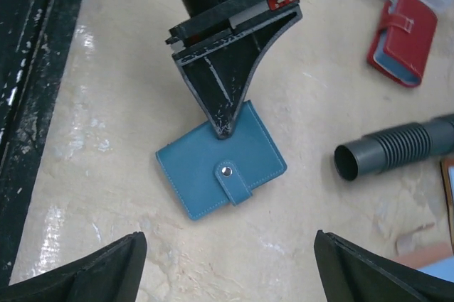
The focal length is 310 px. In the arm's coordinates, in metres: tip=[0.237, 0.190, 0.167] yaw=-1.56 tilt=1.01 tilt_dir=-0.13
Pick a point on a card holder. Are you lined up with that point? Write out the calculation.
Card holder: at (215, 168)
Spot straight below the gripper: (193, 251)
Offset right in the picture ≈ 0.015 m
Offset up in the picture ≈ 0.075 m
Picture right, in the arm's axes = (cos(yaw), sin(yaw)) = (cos(-1.56), sin(-1.56)) = (0.011, -1.000)
Picture up, in the arm's axes = (-sin(yaw), cos(yaw)) = (1.000, 0.011)
Move = offset right × picture right + offset up × picture up = 0.015 × (0.011, -1.000) + 0.075 × (1.000, 0.011) = (0.075, -0.014) m
New position = tip + move = (0.237, 0.190) + (0.075, -0.014) = (0.312, 0.176) m
Distance to move = √(0.075² + (-0.014)²) = 0.076 m
Lined up (within 0.02 m)? 0.076 ≥ 0.02, so no
